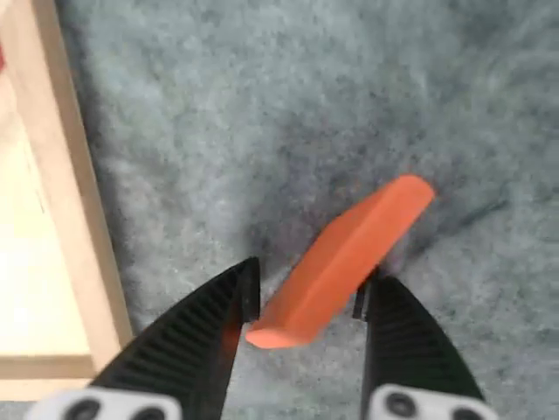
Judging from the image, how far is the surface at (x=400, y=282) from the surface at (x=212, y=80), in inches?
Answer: 3.1 inches
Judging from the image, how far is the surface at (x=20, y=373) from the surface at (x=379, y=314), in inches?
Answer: 4.7 inches
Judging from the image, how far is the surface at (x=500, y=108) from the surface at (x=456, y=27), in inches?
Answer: 0.9 inches
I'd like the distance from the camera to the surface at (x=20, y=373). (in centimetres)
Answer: 13.3 centimetres
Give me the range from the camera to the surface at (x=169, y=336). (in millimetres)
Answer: 91 millimetres
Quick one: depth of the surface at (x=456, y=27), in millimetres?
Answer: 93 millimetres
